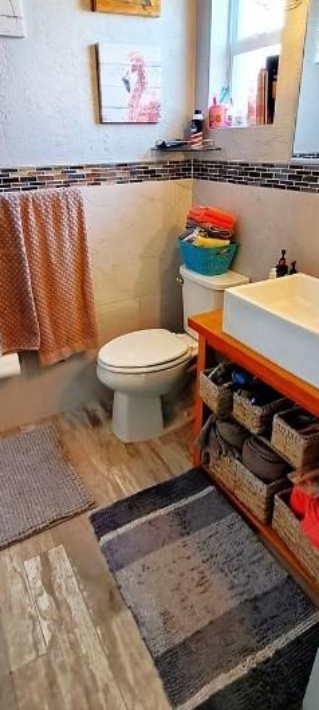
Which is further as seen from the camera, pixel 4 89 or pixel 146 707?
pixel 4 89

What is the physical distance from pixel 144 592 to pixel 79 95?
6.04 feet

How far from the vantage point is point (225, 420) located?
1539mm

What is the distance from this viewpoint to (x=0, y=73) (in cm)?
142

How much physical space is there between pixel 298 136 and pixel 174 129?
665 mm

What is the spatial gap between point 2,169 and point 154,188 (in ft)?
2.31

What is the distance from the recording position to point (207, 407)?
1670 millimetres

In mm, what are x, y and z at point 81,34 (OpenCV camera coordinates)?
(-307, -1255, 1507)

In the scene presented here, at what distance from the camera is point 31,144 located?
1575mm

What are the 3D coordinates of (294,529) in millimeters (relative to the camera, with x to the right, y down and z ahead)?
(403, 516, 1281)

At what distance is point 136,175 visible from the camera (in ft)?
6.06

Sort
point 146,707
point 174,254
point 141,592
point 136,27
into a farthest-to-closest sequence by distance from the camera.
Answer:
point 174,254, point 136,27, point 141,592, point 146,707

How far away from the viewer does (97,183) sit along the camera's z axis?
5.80 ft

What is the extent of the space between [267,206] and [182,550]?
133 cm

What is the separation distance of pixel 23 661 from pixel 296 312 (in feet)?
4.31

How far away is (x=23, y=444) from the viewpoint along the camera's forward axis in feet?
6.42

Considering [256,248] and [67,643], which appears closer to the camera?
[67,643]

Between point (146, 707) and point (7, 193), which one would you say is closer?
point (146, 707)

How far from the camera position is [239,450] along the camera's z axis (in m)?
1.51

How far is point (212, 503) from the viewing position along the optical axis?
1.65m

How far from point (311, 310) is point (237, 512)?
31.7 inches

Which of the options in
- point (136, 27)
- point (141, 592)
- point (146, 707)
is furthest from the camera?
point (136, 27)

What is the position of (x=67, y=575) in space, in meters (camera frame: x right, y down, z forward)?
(-0.30, 0.72, 1.41)
